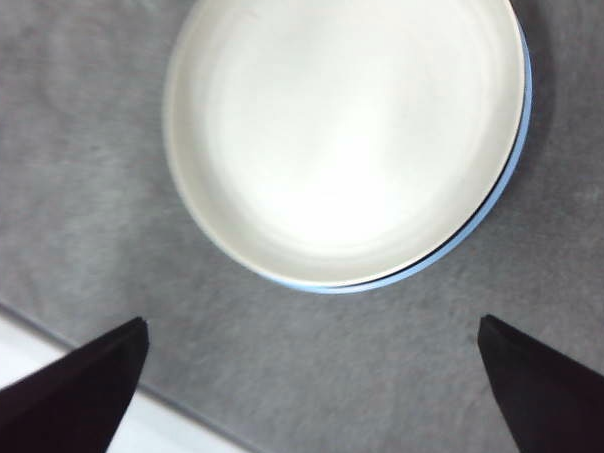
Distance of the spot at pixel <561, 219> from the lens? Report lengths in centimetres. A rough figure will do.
22 centimetres
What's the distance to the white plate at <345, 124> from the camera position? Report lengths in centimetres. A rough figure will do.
27 centimetres
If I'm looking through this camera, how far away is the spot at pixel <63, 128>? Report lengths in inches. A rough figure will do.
15 inches
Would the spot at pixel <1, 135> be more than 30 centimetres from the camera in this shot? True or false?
true
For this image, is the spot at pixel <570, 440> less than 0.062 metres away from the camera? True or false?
false
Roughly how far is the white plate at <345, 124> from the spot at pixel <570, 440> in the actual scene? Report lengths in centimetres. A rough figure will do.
21 centimetres
